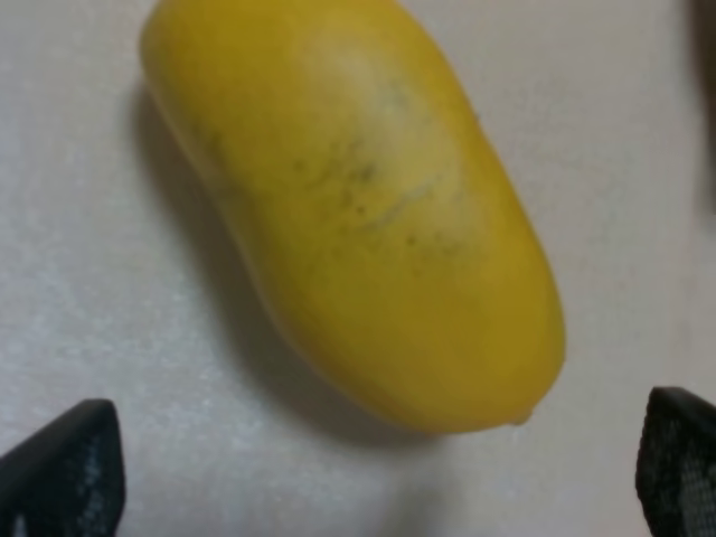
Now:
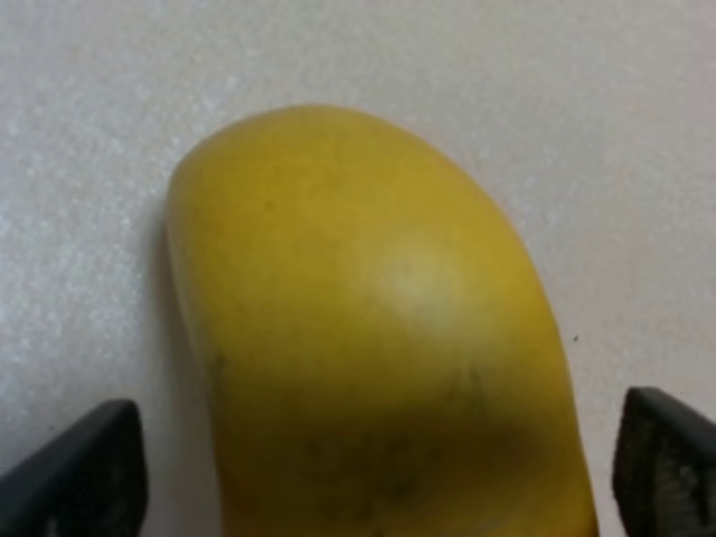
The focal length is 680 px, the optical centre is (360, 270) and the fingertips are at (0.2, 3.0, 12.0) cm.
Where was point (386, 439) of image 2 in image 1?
[346, 142]
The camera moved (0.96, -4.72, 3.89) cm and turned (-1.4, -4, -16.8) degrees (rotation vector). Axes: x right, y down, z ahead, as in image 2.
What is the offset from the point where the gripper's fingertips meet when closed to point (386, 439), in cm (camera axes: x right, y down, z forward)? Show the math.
Match in image 1: (346, 142)
Lens distortion: small
With the camera's turn undone = (346, 142) rotated by (1.4, 4, 16.8) degrees = (433, 133)
Disparity in y = 133 - 439 = -306 px
Pixels from centre = 133 - 270 = -137 px
Depth = (focal length · move down - pixels from centre · move ahead) / disparity = (680 · (-4.72) - (-137) · 3.89) / (-306) = (-3209.6 - (-532.93)) / (-306) = -2676.67 / (-306) = 8.7 cm
Right of the camera = (x - centre x) · depth / focal length = (386 - 360) · 8.7 / 680 = 0.3 cm
Down from the camera = (y - centre y) · depth / focal length = (439 - 270) · 8.7 / 680 = 2.2 cm
From the fingertips = (right, down, depth) - fingertips = (0.3, 2.2, 8.7) - (0.2, 3.0, 12.0) = (0.1, -0.8, -3.3) cm
Between the fingers? no
